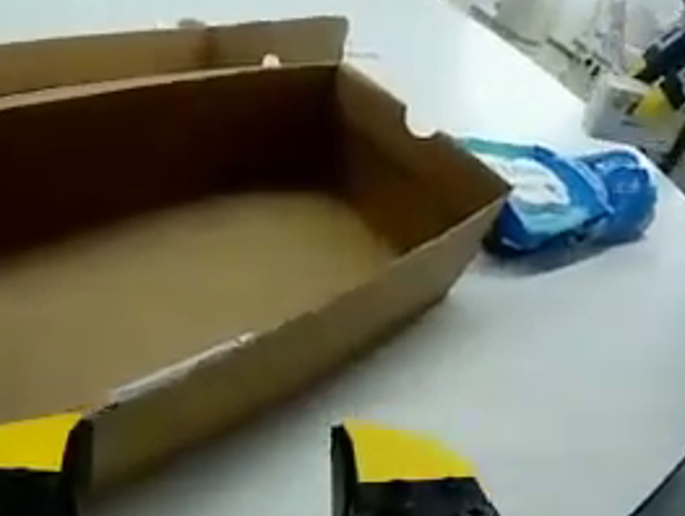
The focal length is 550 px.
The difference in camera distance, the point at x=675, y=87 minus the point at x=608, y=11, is -128.2 in.
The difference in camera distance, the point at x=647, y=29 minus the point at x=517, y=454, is 78.9 in.
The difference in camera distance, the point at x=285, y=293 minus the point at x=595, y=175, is -7.8 in.
